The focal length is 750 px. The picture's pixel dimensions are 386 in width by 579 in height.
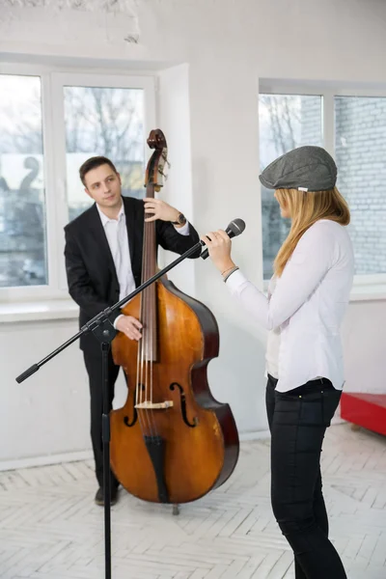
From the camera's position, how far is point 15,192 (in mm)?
4324

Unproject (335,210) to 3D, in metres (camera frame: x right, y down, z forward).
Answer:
(0.40, -0.22, 2.12)

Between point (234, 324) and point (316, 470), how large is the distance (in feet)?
7.68

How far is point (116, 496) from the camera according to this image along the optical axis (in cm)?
357

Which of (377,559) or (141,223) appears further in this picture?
(141,223)

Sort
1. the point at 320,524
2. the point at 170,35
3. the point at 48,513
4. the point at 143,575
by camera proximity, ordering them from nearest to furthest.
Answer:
the point at 320,524 < the point at 143,575 < the point at 48,513 < the point at 170,35

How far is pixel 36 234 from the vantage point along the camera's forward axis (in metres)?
4.38

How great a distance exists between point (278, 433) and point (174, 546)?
1.19 metres

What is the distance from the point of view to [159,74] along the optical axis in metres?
4.46

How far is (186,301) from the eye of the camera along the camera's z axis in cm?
312

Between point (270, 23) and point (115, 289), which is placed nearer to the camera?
point (115, 289)

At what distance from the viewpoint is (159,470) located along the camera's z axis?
10.4 feet

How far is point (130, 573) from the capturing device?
111 inches

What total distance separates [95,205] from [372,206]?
2406 millimetres

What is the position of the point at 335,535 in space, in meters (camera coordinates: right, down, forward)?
(0.59, 1.02, 3.12)

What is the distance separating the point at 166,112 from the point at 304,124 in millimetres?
1016

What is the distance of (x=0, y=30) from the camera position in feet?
12.6

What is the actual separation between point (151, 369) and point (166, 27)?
2.03 metres

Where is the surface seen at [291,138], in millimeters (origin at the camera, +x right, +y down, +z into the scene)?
(648, -990, 4941)

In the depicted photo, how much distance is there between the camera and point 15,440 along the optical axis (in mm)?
4113

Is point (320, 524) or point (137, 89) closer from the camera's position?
point (320, 524)

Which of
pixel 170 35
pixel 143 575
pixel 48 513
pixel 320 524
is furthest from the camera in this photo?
pixel 170 35

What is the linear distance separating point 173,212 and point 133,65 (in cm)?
137
